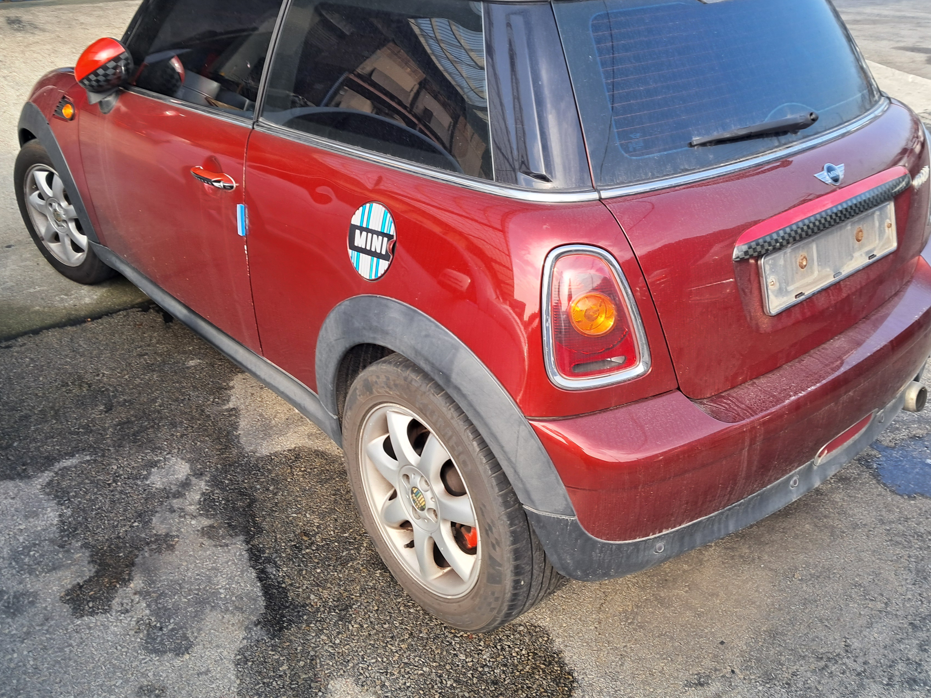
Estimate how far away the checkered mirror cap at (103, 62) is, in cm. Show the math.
Edges: (82, 86), (124, 47)
Physical span: about 17.0 cm
Span in pixels = sqrt((124 - 82)^2 + (86 - 47)^2) = 57 px
Focal length: about 880 px
Depth = focal length * physical span / span in pixels = 880 * 17.0 / 57 = 262.5 cm
